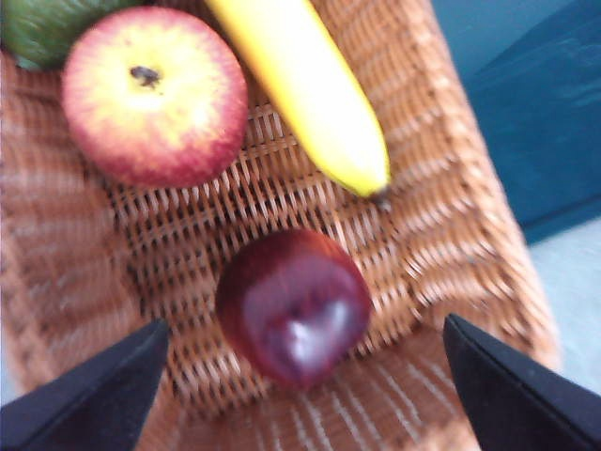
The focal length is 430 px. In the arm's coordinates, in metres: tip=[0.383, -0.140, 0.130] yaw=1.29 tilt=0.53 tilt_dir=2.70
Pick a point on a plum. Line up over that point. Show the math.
Plum: pixel (294, 305)
Going straight down, the gripper lands at: (302, 322)
Gap right in the picture: about -0.003 m
Gap up in the picture: about 0.006 m
Picture right, in the arm's axes = (cos(yaw), sin(yaw)) = (cos(1.29), sin(1.29)) = (0.277, 0.961)
Picture up, in the arm's axes = (-sin(yaw), cos(yaw)) = (-0.961, 0.277)
Move = gap right * picture right + gap up * picture up = -0.003 * (0.277, 0.961) + 0.006 * (-0.961, 0.277) = (-0.007, -0.001) m
New position = tip + move = (0.383, -0.140) + (-0.007, -0.001) = (0.376, -0.141) m
Distance to move = sqrt((-0.007)^2 + (-0.001)^2) = 0.007 m
Lined up before the move (within 0.02 m)? 0.007 < 0.02, so yes
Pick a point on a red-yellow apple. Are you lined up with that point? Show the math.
Red-yellow apple: pixel (154, 93)
Going straight down, the gripper lands at: (302, 322)
Gap right in the picture: about -0.052 m
Gap up in the picture: about 0.080 m
Picture right, in the arm's axes = (cos(yaw), sin(yaw)) = (cos(1.29), sin(1.29)) = (0.277, 0.961)
Picture up, in the arm's axes = (-sin(yaw), cos(yaw)) = (-0.961, 0.277)
Move = gap right * picture right + gap up * picture up = -0.052 * (0.277, 0.961) + 0.080 * (-0.961, 0.277) = (-0.091, -0.028) m
New position = tip + move = (0.383, -0.140) + (-0.091, -0.028) = (0.292, -0.168) m
Distance to move = sqrt((-0.091)^2 + (-0.028)^2) = 0.095 m
Lined up (within 0.02 m)? 0.095 >= 0.02, so no
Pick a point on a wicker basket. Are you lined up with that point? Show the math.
Wicker basket: pixel (450, 235)
Going straight down, the gripper lands at: (302, 322)
Gap right in the picture: about 0.069 m
Gap up in the picture: about 0.035 m
Picture right, in the arm's axes = (cos(yaw), sin(yaw)) = (cos(1.29), sin(1.29)) = (0.277, 0.961)
Picture up, in the arm's axes = (-sin(yaw), cos(yaw)) = (-0.961, 0.277)
Move = gap right * picture right + gap up * picture up = 0.069 * (0.277, 0.961) + 0.035 * (-0.961, 0.277) = (-0.015, 0.076) m
New position = tip + move = (0.383, -0.140) + (-0.015, 0.076) = (0.368, -0.064) m
Distance to move = sqrt((-0.015)^2 + 0.076^2) = 0.077 m
Lined up (within 0.02 m)? 0.077 >= 0.02, so no
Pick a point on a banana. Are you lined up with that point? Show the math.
Banana: pixel (310, 93)
Going straight down, the gripper lands at: (302, 322)
Gap right in the picture: about 0.005 m
Gap up in the picture: about 0.096 m
Picture right, in the arm's axes = (cos(yaw), sin(yaw)) = (cos(1.29), sin(1.29)) = (0.277, 0.961)
Picture up, in the arm's axes = (-sin(yaw), cos(yaw)) = (-0.961, 0.277)
Move = gap right * picture right + gap up * picture up = 0.005 * (0.277, 0.961) + 0.096 * (-0.961, 0.277) = (-0.091, 0.031) m
New position = tip + move = (0.383, -0.140) + (-0.091, 0.031) = (0.292, -0.109) m
Distance to move = sqrt((-0.091)^2 + 0.031^2) = 0.096 m
Lined up (within 0.02 m)? 0.096 >= 0.02, so no
